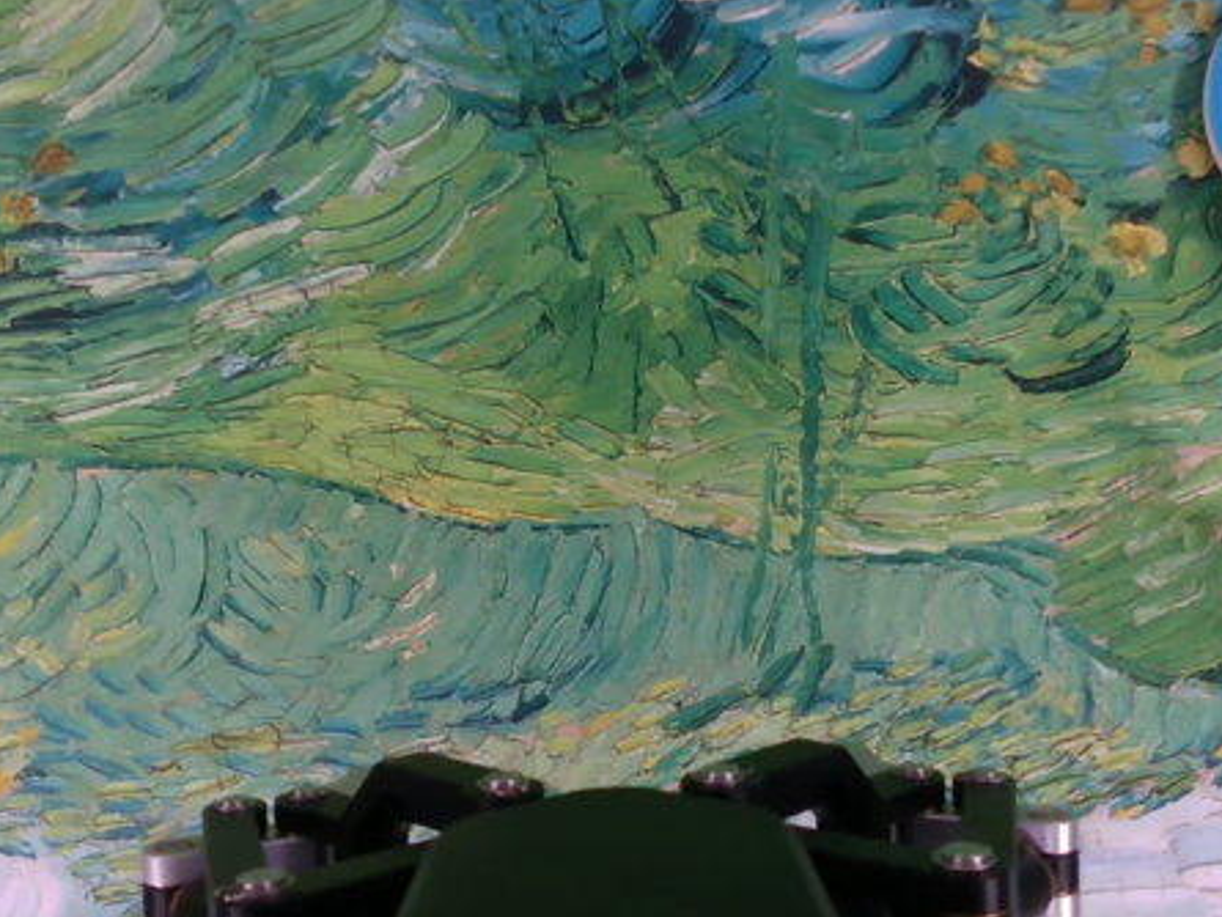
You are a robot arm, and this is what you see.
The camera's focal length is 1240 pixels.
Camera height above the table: 443 mm
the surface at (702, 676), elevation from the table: 0 mm
